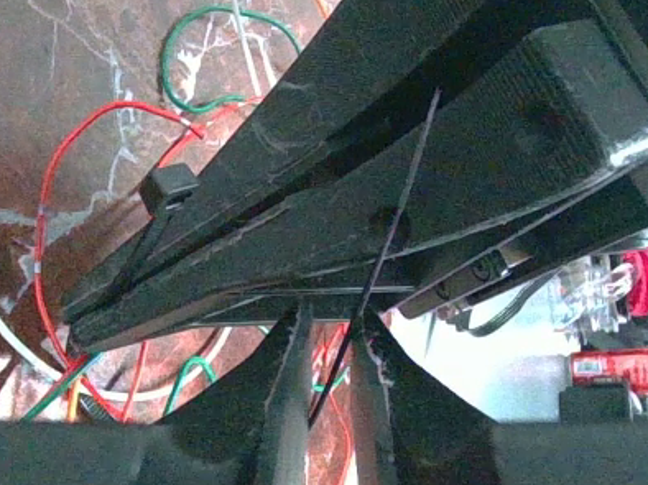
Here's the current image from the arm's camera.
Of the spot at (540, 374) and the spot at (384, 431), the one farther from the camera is the spot at (540, 374).
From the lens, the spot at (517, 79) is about 9.3 centimeters away.
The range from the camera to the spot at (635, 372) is 76.6 centimeters.
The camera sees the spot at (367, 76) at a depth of 11.2 centimeters.
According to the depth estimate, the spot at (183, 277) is 12.9 centimeters from the camera.
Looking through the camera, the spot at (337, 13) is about 11.4 centimeters away.
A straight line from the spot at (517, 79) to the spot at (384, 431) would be 5.3 centimeters long.
